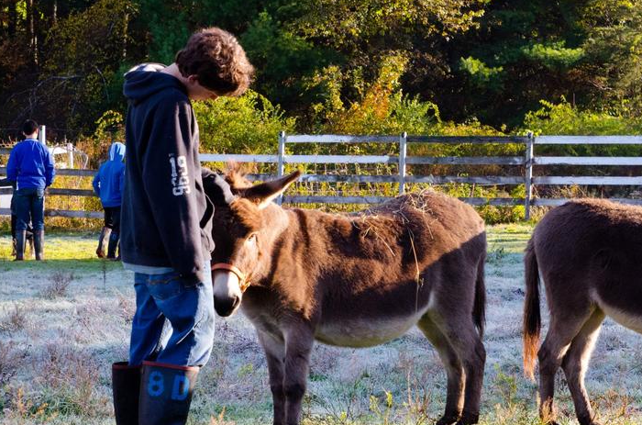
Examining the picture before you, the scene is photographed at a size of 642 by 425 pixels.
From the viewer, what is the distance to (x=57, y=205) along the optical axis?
2091 cm

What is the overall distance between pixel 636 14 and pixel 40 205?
65.7 feet

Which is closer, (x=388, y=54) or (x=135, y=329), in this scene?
(x=135, y=329)

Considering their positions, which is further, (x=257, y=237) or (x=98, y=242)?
(x=98, y=242)

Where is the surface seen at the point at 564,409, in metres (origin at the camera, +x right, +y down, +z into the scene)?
(1.87, 1.51, 7.55)

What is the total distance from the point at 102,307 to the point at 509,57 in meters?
22.5

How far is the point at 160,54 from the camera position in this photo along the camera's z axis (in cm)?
2918

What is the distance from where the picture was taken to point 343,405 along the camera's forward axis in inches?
308

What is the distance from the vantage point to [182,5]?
1194 inches

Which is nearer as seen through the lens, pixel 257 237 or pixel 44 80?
pixel 257 237

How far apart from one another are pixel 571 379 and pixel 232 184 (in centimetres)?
265

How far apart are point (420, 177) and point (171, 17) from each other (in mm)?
12915

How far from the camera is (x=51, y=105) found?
31634 millimetres

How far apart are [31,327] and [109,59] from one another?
945 inches

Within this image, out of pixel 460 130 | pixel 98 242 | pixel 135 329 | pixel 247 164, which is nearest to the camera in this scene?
pixel 135 329

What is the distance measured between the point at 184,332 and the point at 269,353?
4.35 ft

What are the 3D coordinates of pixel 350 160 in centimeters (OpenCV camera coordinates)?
(60, -105, 1989)

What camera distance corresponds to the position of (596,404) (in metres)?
7.01

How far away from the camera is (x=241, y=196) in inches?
230

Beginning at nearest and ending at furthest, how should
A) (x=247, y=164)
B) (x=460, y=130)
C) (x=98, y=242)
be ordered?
(x=98, y=242) → (x=247, y=164) → (x=460, y=130)

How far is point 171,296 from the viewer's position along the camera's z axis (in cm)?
503

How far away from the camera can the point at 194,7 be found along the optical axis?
2981 centimetres

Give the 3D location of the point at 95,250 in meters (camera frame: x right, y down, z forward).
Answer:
(-3.75, 0.62, 16.72)
